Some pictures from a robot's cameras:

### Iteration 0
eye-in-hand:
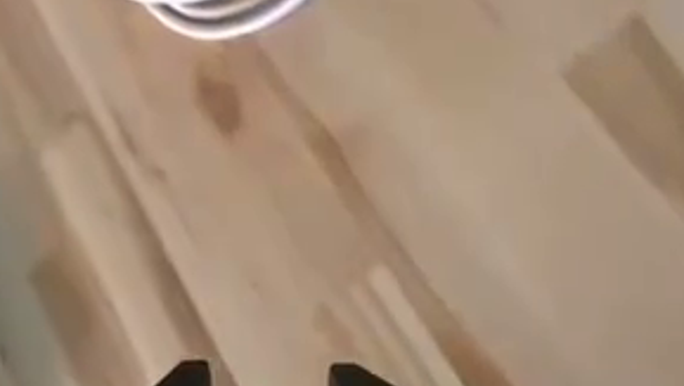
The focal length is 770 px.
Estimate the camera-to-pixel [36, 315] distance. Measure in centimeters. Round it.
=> 40 centimeters

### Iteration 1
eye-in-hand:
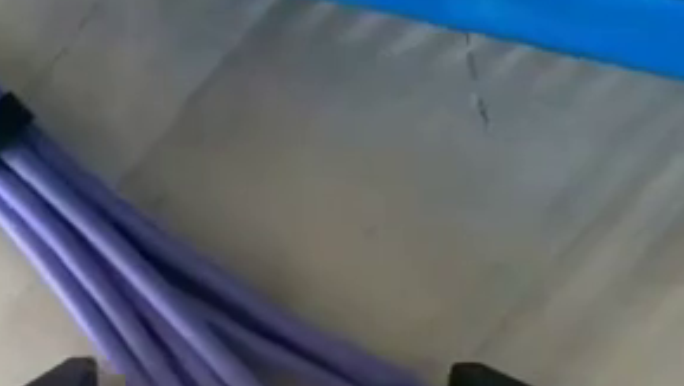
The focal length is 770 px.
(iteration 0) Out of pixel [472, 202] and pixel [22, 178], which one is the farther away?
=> pixel [22, 178]

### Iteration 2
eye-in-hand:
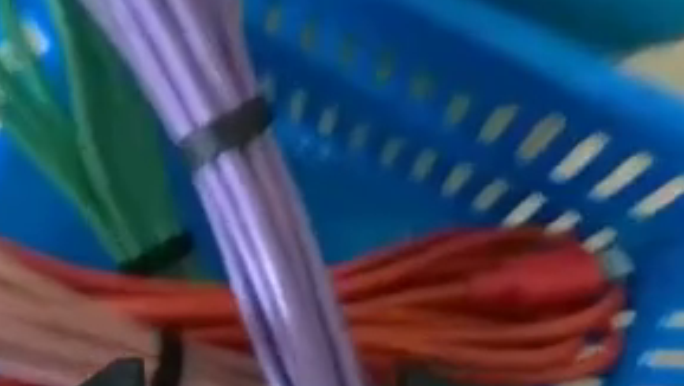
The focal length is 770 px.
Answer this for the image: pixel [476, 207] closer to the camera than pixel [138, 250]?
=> no

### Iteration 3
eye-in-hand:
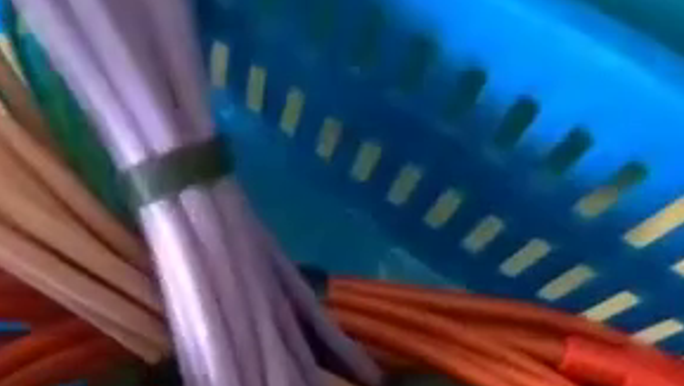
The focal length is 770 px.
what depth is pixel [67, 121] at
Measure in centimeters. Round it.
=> 10 centimeters
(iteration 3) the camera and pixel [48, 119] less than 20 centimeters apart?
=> yes
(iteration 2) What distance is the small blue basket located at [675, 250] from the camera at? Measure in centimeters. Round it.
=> 15 centimeters
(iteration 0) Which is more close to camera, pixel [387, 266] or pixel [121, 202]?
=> pixel [387, 266]
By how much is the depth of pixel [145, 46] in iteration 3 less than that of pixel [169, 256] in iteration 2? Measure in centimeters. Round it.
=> 4 centimeters
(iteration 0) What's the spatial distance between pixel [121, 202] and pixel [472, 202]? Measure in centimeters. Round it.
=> 18 centimeters
